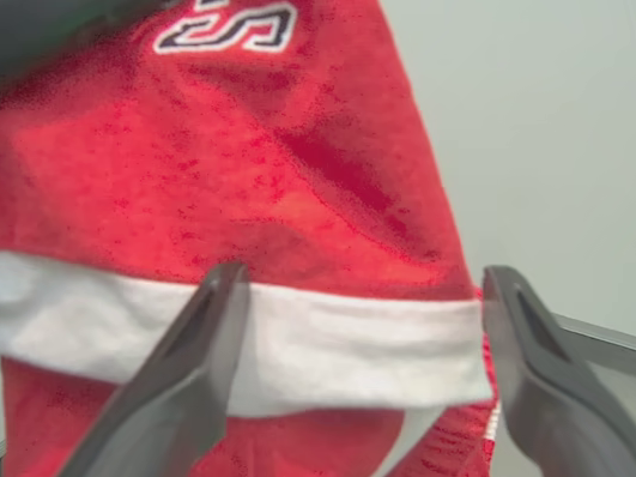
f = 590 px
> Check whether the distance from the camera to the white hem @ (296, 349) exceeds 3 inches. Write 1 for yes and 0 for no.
1
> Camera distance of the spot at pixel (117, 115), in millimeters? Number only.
120
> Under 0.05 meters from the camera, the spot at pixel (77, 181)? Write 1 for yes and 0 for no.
0
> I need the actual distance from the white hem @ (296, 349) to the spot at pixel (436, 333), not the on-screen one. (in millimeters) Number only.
28
